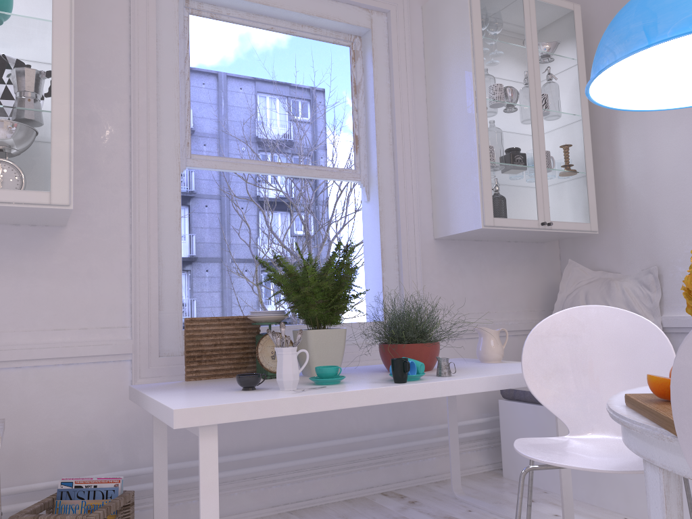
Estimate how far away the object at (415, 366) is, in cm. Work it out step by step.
Edges: (412, 358), (412, 375)
True span: about 5.6 cm
Span in pixels = 375 - 358 = 17 px
Focal length: about 600 px
Depth = focal length * true span / span in pixels = 600 * 5.6 / 17 = 197.6 cm
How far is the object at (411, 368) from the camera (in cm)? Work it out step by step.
Edges: (389, 367), (417, 367)
True span: about 9.0 cm
Span in pixels = 417 - 389 = 28 px
Depth = focal length * true span / span in pixels = 600 * 9.0 / 28 = 192.9 cm
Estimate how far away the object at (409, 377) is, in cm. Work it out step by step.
Edges: (392, 377), (424, 373)
True span: about 10.8 cm
Span in pixels = sqrt((424 - 392)^2 + (377 - 373)^2) = 32 px
Depth = focal length * true span / span in pixels = 600 * 10.8 / 32 = 202.5 cm
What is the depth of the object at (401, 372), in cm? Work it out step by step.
Edges: (400, 357), (400, 383)
True span: about 8.1 cm
Span in pixels = 383 - 357 = 26 px
Depth = focal length * true span / span in pixels = 600 * 8.1 / 26 = 186.9 cm
